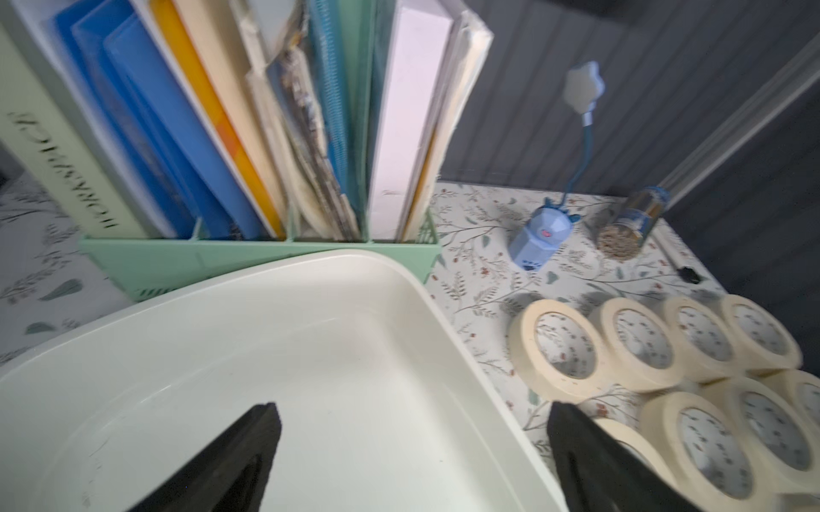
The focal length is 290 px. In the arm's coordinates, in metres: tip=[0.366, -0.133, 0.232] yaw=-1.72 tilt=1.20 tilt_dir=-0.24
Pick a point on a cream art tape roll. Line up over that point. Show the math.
Cream art tape roll: pixel (556, 345)
Going straight down, the gripper lands at: (355, 485)
Gap right in the image ≈ 0.253 m
Gap up in the image ≈ 0.145 m
Image right, in the arm's axes = (cos(yaw), sin(yaw)) = (cos(-1.72), sin(-1.72)) = (-0.149, -0.989)
Image up, in the arm's axes = (-sin(yaw), cos(yaw)) = (0.989, -0.149)
Move = gap right × image right + gap up × image up = 0.253 × (-0.149, -0.989) + 0.145 × (0.989, -0.149) = (0.106, -0.272) m
Target = tip + move = (0.366, -0.133) + (0.106, -0.272) = (0.472, -0.405) m
Length of the move = √(0.106² + (-0.272)²) = 0.292 m
Lined up to begin with (within 0.02 m)? 0.292 ≥ 0.02, so no
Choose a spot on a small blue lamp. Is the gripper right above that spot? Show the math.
Small blue lamp: pixel (548, 230)
Going straight down, the gripper lands at: (355, 485)
Gap right in the image ≈ 0.233 m
Gap up in the image ≈ 0.269 m
Image right, in the arm's axes = (cos(yaw), sin(yaw)) = (cos(-1.72), sin(-1.72)) = (-0.149, -0.989)
Image up, in the arm's axes = (-sin(yaw), cos(yaw)) = (0.989, -0.149)
Move = gap right × image right + gap up × image up = 0.233 × (-0.149, -0.989) + 0.269 × (0.989, -0.149) = (0.231, -0.271) m
Target = tip + move = (0.366, -0.133) + (0.231, -0.271) = (0.597, -0.404) m
Length of the move = √(0.231² + (-0.271)²) = 0.356 m
Lined up (within 0.02 m)? 0.356 ≥ 0.02, so no
